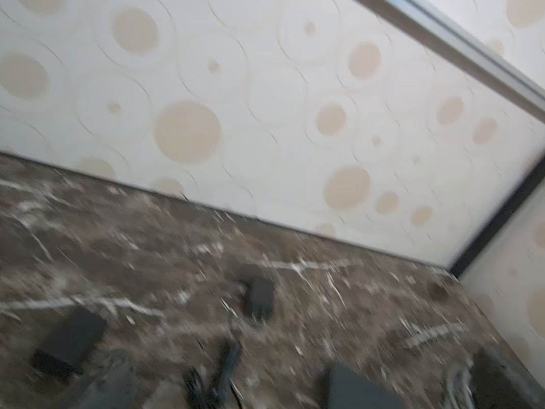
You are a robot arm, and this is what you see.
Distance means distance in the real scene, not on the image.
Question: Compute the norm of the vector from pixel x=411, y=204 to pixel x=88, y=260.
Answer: 63.2 cm.

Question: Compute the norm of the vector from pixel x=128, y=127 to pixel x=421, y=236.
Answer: 68.1 cm.

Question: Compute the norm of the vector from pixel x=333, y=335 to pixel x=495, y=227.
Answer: 57.6 cm.

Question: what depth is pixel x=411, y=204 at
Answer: 76.5 cm.

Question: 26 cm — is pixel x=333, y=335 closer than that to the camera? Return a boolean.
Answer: False

